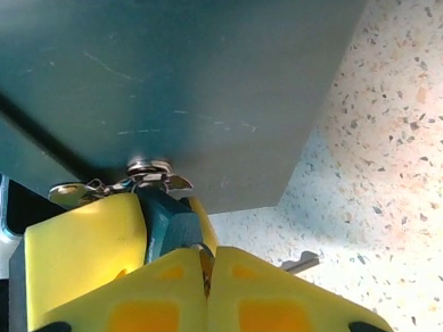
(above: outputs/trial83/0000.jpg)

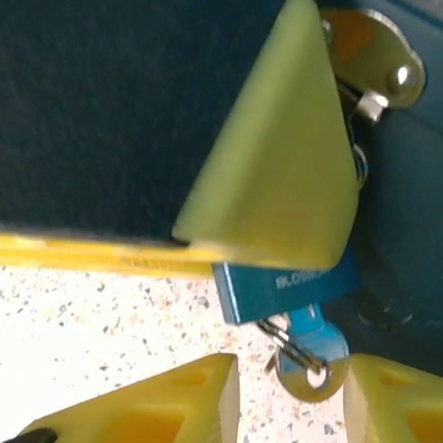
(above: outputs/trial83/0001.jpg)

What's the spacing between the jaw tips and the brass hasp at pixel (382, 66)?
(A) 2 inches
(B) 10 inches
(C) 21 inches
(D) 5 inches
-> A
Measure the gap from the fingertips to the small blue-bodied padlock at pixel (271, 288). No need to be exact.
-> 1 inch
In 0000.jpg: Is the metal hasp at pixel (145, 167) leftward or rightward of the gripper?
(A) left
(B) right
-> A
